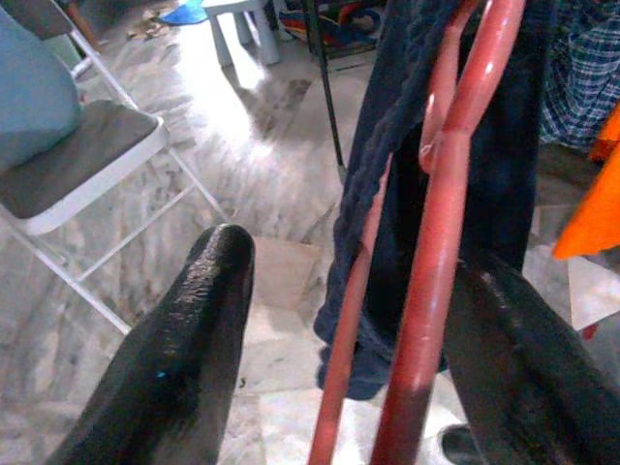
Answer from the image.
### Find the distance between pixel (514, 414) and the camera. Use millimeters. Roughly is fine.
62 mm

### Verify: pixel (133, 311) has smaller depth from the camera than pixel (506, 366). (yes/no)
no

### What's the length of the vector from pixel (133, 311) to pixel (109, 321) in millimeters? Roughly is fine.
65 mm

### Measure the straight-line distance from pixel (557, 230) to pixel (514, 414). Use millimeters. Roughly is fine.
1081 mm

### In this picture, how far from the camera is pixel (109, 321) in millimeters? Roughly is fine.
1027 mm

### What's the distance to pixel (304, 185) from the camera position in millimeters? Roughly is fine.
1236 mm

### Tell me the distance between the camera and pixel (557, 230). Use millimeters. Roughly is fine.
974 mm

